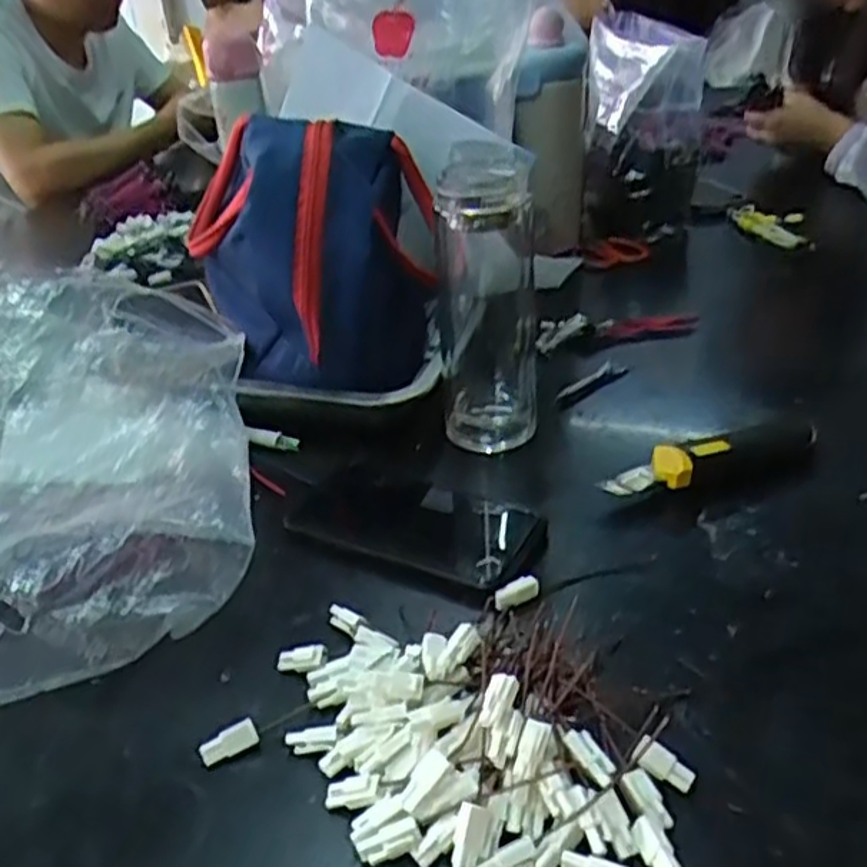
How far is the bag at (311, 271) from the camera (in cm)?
62.7
